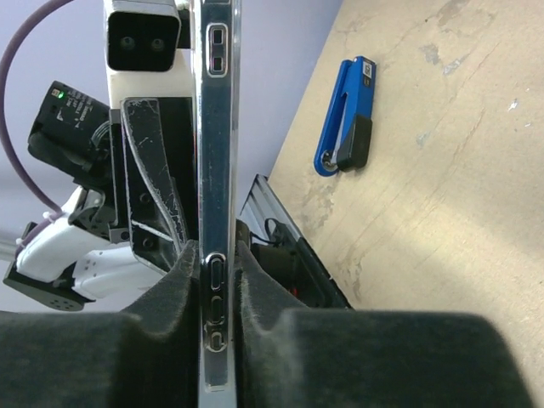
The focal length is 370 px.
* **the phone from gripper fingertips:** 3.3 inches
